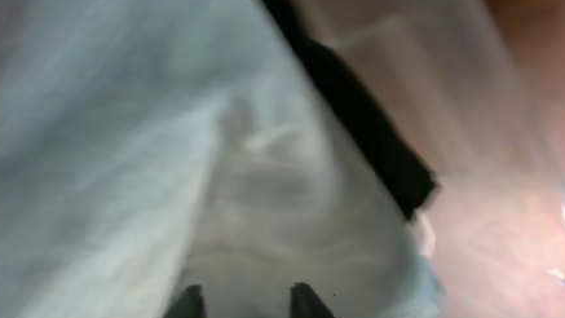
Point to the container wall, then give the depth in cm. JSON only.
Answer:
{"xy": [510, 118], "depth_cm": 33.1}

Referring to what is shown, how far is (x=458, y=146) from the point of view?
1.071ft

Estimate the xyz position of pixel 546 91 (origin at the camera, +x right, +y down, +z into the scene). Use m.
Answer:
(0.202, -0.052, 0.334)

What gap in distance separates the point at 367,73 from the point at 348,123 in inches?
3.51

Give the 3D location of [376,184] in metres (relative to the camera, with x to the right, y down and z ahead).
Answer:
(0.050, 0.013, 0.229)

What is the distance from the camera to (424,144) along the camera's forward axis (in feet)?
1.057

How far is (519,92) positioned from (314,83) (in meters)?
0.184

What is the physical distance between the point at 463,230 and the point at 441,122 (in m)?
0.086

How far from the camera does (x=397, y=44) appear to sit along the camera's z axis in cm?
31.2

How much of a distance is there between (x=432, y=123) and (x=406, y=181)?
0.372 feet

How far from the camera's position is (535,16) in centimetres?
32.7

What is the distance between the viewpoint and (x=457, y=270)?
1.101ft

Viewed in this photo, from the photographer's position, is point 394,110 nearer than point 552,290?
Yes

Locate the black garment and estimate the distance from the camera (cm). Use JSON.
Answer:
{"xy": [354, 118], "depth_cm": 23.6}

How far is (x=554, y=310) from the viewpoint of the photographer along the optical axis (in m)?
0.352

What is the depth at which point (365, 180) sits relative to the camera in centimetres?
22.9

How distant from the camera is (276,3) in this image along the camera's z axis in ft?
0.821

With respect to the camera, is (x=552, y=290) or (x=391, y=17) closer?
(x=391, y=17)

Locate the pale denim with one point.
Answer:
[136, 144]

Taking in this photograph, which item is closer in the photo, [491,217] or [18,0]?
[18,0]
